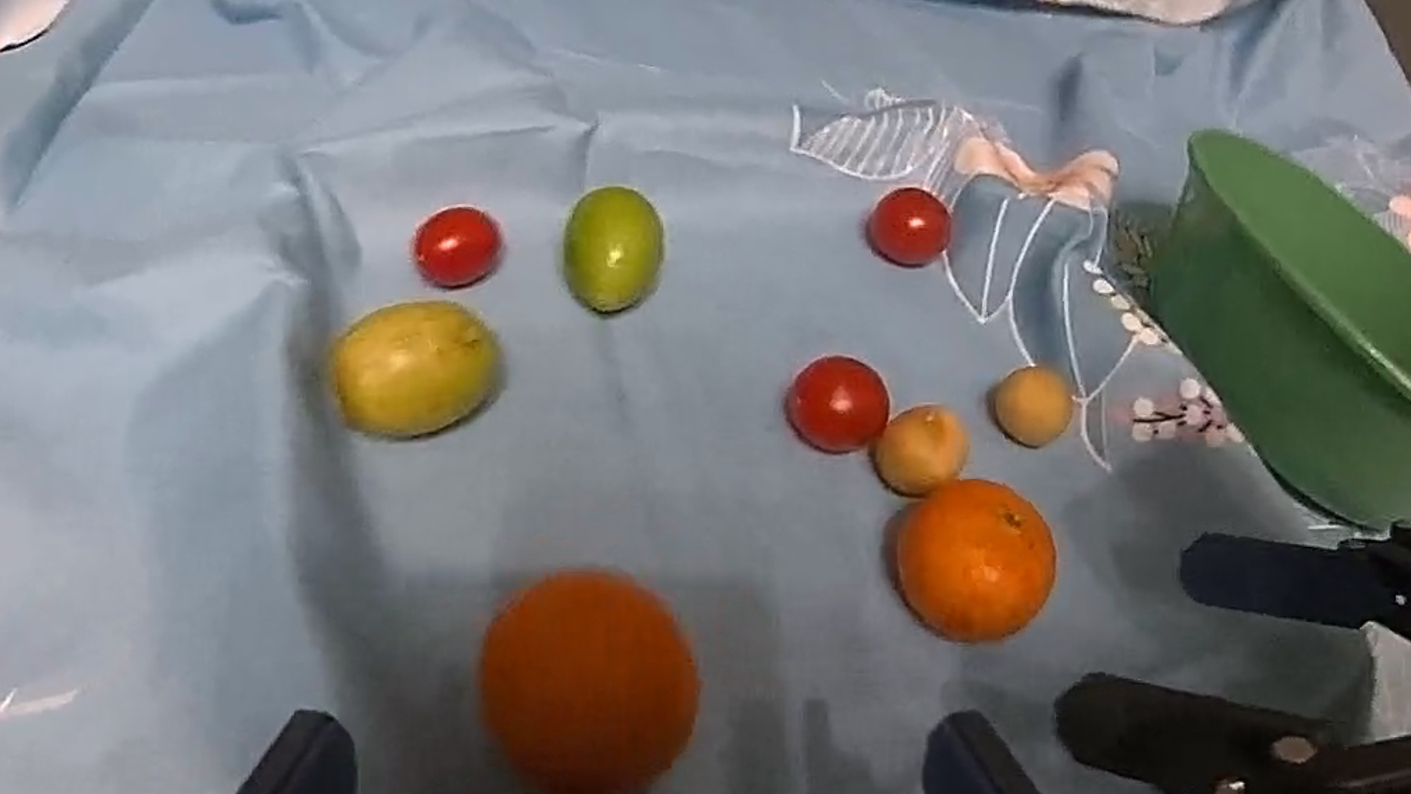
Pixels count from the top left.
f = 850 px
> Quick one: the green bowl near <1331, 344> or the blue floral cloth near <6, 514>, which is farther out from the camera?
The green bowl
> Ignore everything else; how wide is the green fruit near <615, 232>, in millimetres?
Approximately 30 mm
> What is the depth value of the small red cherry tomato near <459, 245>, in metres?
Approximately 0.249 m
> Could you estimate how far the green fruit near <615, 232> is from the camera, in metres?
Approximately 0.246 m
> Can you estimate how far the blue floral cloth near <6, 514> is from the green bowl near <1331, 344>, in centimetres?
Approximately 41.0 cm
